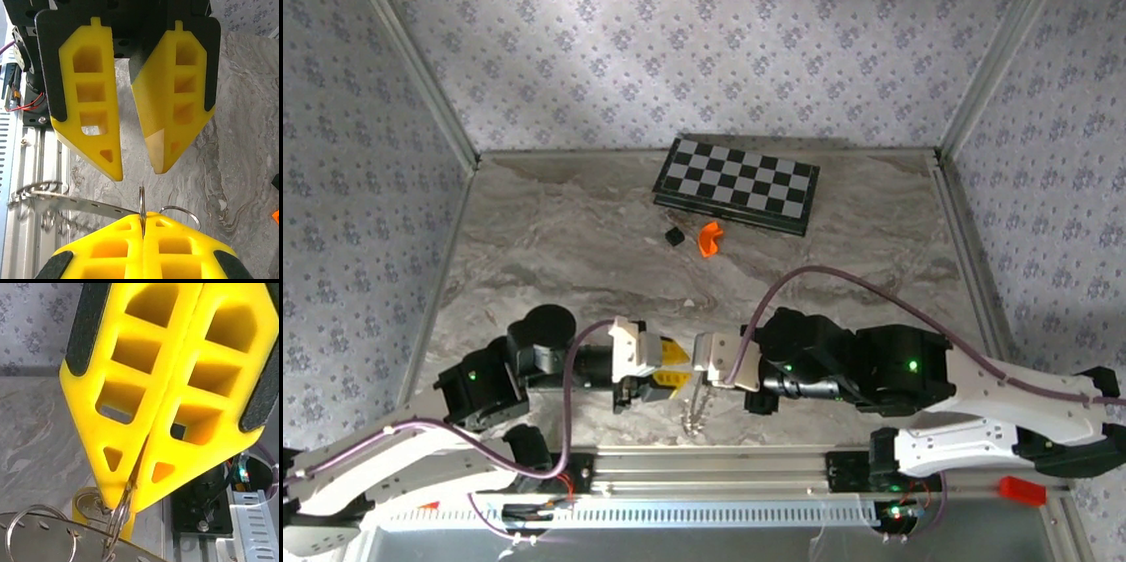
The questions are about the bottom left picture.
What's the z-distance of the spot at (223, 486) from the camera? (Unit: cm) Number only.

50.2

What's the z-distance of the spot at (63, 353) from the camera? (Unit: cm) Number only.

77.8

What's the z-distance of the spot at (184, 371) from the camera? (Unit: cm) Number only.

9.2

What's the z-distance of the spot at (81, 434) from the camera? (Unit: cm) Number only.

9.4

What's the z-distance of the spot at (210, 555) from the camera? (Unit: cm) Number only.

43.6

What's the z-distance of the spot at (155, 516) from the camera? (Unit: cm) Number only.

47.6

